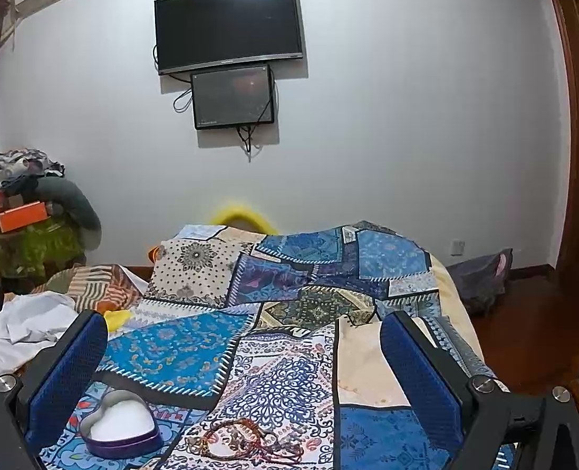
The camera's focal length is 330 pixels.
Input: Distance of the spot at (203, 329) from camera < 90 cm? True or false?
Output: True.
Input: Distance of the spot at (325, 21) from camera < 330 cm? True or false?
Output: True.
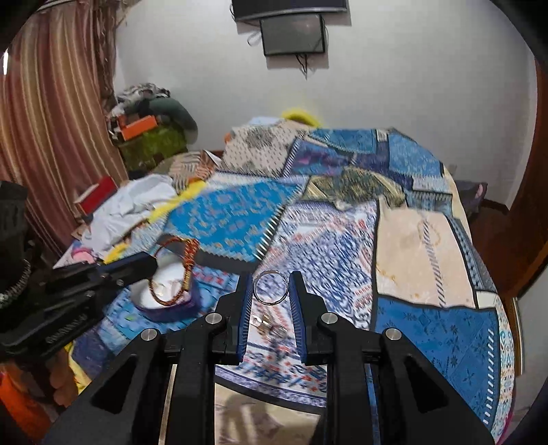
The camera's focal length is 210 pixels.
Input: Distance of the spot at (363, 189) from camera < 71 cm? True or false?
Output: True.
Input: Distance of the spot at (360, 219) from camera < 10 cm? True or false?
Output: False.
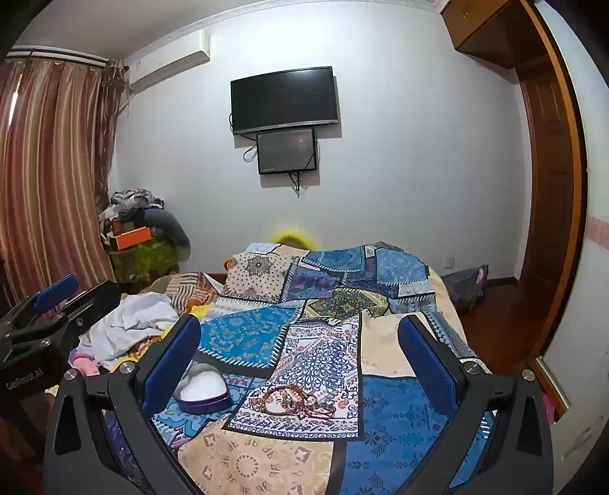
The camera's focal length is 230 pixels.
Input: Distance of the spot at (178, 234) from camera < 420 cm? True or false?
Output: True.
Input: Distance of the spot at (300, 197) from camera < 300 cm? True or false?
Output: True.
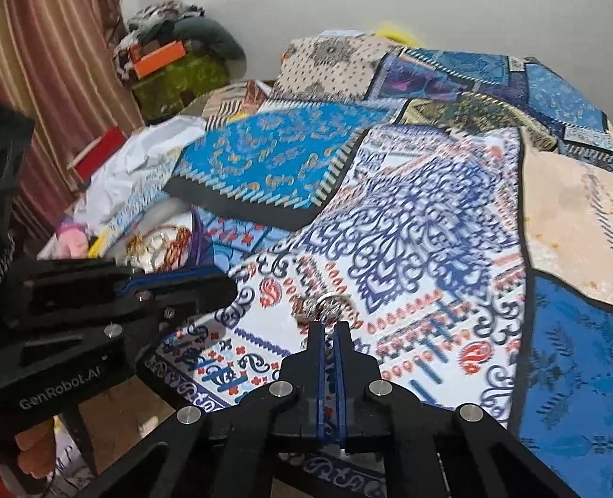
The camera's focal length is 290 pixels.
Input: Distance of the spot at (150, 242) from camera < 12 cm? True or false?
Output: False.
Input: Distance of the spot at (80, 280) from camera < 20 cm? True or false?
Output: True.
